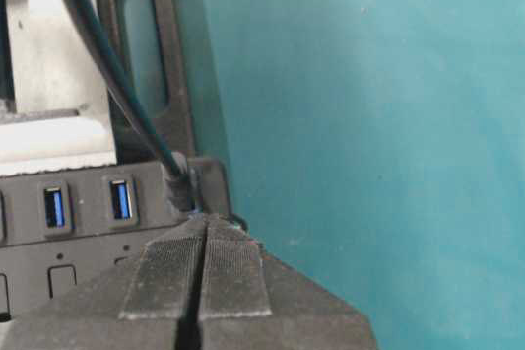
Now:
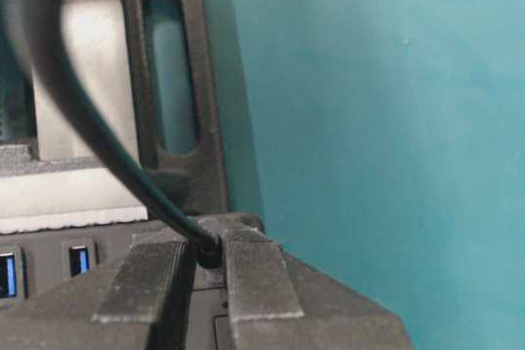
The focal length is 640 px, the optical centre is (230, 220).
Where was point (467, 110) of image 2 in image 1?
[421, 72]
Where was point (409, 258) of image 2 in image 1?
[368, 210]
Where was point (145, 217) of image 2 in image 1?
[114, 161]
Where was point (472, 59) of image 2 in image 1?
[424, 25]
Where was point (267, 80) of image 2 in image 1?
[232, 47]
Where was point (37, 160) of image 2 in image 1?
[14, 113]
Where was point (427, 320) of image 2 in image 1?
[387, 267]
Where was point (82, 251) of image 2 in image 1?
[56, 193]
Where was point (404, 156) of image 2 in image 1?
[362, 115]
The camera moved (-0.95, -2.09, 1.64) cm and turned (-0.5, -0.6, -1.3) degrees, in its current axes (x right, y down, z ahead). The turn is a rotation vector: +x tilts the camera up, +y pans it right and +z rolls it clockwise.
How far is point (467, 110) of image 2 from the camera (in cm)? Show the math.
Same point in image 1: (421, 72)
Lens distortion: small
Corrected for the turn = (421, 72) rotated by (0.5, 0.6, 1.3) degrees = (432, 70)
Disparity in y = 70 − 110 = -40 px
Pixels from centre = 70 − 220 = -150 px
Depth = (focal length × move down − pixels from centre × move ahead) / disparity = (640 × (-2.09) − (-150) × 1.64) / (-40) = (-1337.6 − (-246)) / (-40) = -1091.6 / (-40) = 27.3 cm
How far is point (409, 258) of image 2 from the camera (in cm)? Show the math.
Same point in image 1: (368, 210)
Lens distortion: small
Corrected for the turn = (368, 210) rotated by (0.5, 0.6, 1.3) degrees = (375, 208)
Disparity in y = 208 − 258 = -50 px
Pixels from centre = 208 − 220 = -12 px
Depth = (focal length × move down − pixels from centre × move ahead) / disparity = (640 × (-2.09) − (-12) × 1.64) / (-50) = (-1337.6 − (-19.68)) / (-50) = -1317.92 / (-50) = 26.4 cm
